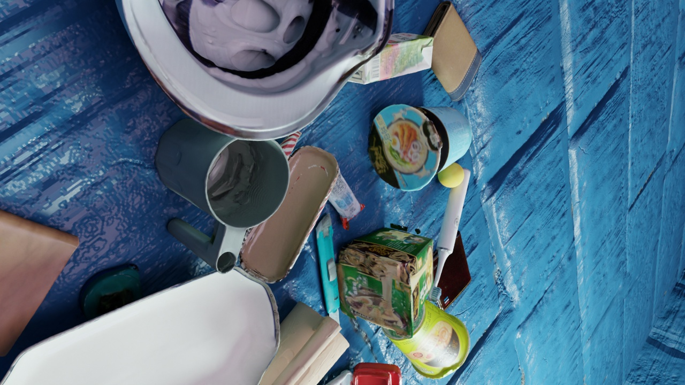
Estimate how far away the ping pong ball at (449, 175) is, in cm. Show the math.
Edges: (440, 183), (463, 168)
Actual span ≈ 4.2 cm
Span in pixels = √((463 − 440)² + (183 − 168)²) = 27 px
Focal length ≈ 490 px
Depth = focal length × actual span / span in pixels = 490 × 4.2 / 27 = 76.2 cm
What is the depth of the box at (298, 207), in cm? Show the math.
Edges: (323, 149), (255, 277)
Actual span ≈ 15.5 cm
Span in pixels = √((323 − 255)² + (277 − 149)²) = 145 px
Depth = focal length × actual span / span in pixels = 490 × 15.5 / 145 = 52.4 cm
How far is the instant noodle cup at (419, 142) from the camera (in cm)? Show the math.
Edges: (368, 147), (469, 147)
Actual span ≈ 13.6 cm
Span in pixels = 469 − 368 = 101 px
Depth = focal length × actual span / span in pixels = 490 × 13.6 / 101 = 66.0 cm
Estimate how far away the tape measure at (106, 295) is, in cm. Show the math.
Edges: (79, 302), (139, 276)
Actual span ≈ 6.0 cm
Span in pixels = √((139 − 79)² + (302 − 276)²) = 65 px
Depth = focal length × actual span / span in pixels = 490 × 6.0 / 65 = 45.2 cm
